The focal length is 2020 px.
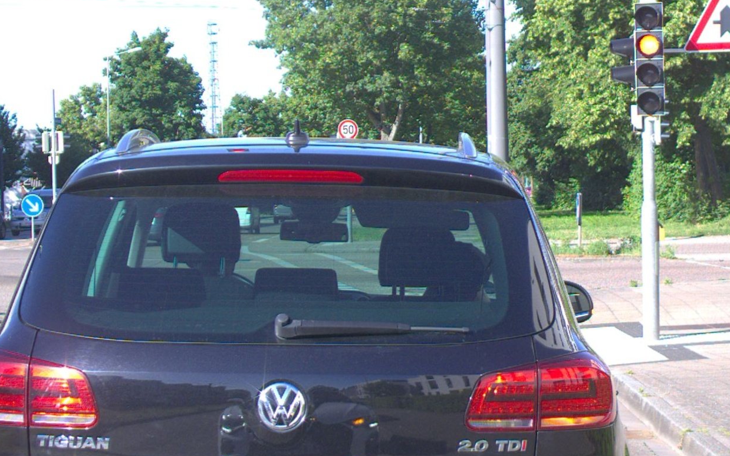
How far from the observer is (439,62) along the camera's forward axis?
6757 centimetres

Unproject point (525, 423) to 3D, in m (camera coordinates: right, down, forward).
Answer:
(0.38, 0.46, 4.75)

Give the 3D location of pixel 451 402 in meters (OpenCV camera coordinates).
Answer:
(0.20, 0.40, 4.66)

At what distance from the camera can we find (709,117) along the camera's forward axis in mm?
52846

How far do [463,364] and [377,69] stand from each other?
65189mm

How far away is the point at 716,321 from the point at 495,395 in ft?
56.7

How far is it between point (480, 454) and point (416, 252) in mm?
514

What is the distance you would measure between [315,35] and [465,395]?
6303cm

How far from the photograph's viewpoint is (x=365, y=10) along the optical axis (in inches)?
2599

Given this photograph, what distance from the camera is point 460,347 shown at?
474 centimetres

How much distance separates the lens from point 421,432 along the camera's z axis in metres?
4.66

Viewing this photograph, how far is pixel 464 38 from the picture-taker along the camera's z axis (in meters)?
68.0

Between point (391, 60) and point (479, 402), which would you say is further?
point (391, 60)

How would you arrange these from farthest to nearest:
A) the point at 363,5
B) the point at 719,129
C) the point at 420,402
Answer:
1. the point at 363,5
2. the point at 719,129
3. the point at 420,402

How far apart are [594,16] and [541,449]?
47061 mm

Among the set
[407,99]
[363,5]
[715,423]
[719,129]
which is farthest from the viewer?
[407,99]

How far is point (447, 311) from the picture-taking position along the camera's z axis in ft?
15.8

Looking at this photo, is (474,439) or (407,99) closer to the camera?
(474,439)

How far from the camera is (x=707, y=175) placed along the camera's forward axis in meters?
56.1

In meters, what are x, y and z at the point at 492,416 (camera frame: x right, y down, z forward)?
(0.30, 0.44, 4.75)

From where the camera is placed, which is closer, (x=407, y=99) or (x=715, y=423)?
(x=715, y=423)

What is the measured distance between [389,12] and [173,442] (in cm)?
6169

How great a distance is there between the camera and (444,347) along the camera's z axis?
15.5ft
